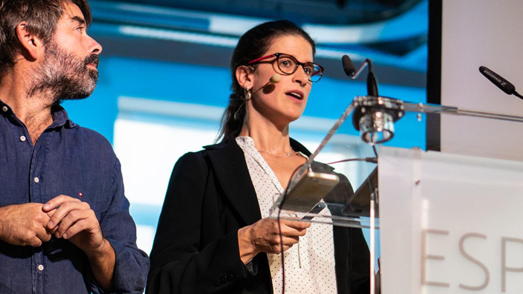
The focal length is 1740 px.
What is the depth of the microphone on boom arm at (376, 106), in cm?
255.8
